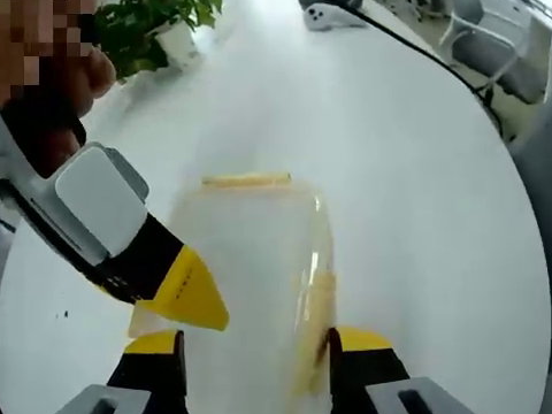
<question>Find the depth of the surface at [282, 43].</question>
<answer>approximately 0.410 m</answer>
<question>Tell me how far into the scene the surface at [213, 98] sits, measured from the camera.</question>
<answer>approximately 0.361 m</answer>
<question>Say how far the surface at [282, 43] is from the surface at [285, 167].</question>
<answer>approximately 0.330 m</answer>
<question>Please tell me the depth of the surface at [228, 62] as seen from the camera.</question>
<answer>approximately 0.422 m</answer>
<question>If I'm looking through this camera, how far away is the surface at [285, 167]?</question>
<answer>approximately 0.247 m</answer>
